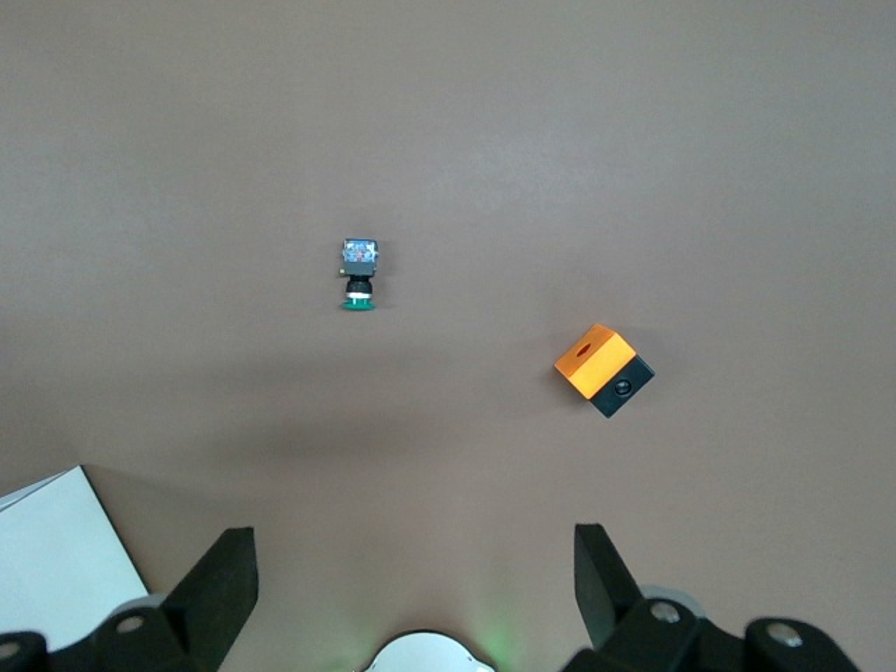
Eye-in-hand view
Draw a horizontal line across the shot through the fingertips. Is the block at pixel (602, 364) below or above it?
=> above
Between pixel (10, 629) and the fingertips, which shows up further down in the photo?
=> pixel (10, 629)
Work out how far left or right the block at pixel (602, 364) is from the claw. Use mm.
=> 176 mm to the right
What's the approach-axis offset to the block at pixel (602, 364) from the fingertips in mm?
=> 412 mm
